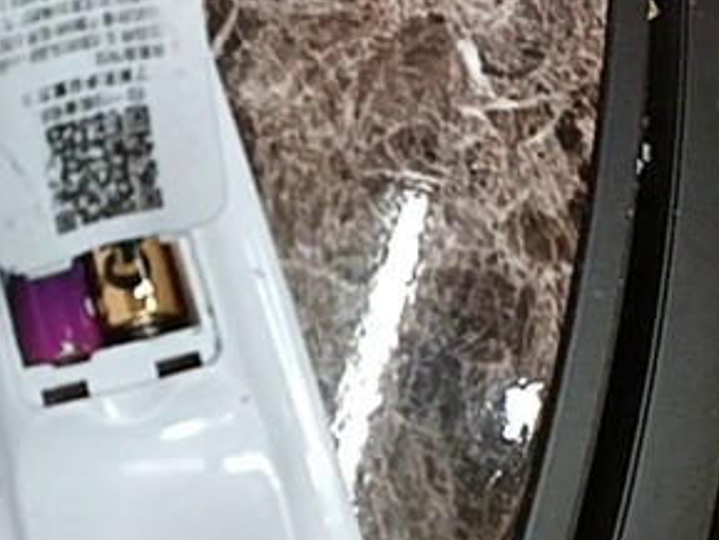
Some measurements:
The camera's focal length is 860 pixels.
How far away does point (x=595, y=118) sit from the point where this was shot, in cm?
15.4
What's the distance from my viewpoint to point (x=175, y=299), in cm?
9.9
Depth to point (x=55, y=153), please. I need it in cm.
6.8
